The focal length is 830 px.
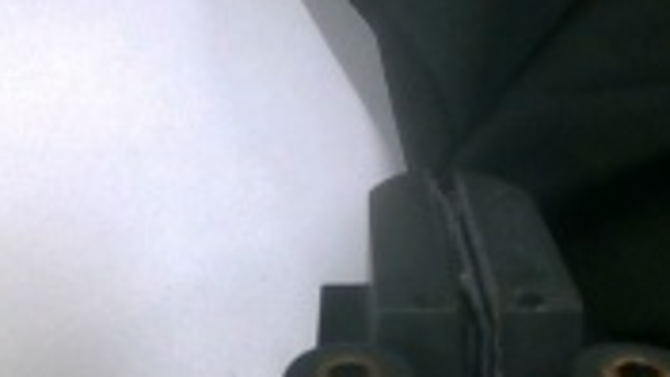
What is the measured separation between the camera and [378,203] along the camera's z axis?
0.322 feet

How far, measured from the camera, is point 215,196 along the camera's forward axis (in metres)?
0.13

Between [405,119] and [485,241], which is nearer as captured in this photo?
[485,241]

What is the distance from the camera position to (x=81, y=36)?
0.493 feet

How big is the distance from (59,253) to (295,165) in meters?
0.04

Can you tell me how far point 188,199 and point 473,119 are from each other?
0.05 meters

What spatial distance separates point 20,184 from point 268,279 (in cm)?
4.5

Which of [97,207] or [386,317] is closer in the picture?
[386,317]

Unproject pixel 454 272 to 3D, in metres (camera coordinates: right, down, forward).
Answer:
(0.012, 0.009, 0.085)

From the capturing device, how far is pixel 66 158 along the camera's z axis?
0.14 meters

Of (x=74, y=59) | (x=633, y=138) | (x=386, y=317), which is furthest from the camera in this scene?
(x=74, y=59)

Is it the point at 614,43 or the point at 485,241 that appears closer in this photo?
the point at 485,241

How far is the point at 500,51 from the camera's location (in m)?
0.13

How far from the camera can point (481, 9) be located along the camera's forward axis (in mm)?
134

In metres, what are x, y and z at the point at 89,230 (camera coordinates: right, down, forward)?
(-0.038, 0.007, 0.130)

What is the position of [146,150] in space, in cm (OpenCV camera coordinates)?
(-3.1, -0.6, 13.7)

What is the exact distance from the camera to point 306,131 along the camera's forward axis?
0.447 feet

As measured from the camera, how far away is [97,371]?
0.12 m

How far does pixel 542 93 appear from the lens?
12.5 centimetres

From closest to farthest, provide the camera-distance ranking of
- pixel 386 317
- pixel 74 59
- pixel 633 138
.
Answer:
pixel 386 317
pixel 633 138
pixel 74 59

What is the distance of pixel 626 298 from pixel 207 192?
6.5 cm

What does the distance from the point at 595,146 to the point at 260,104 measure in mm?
55
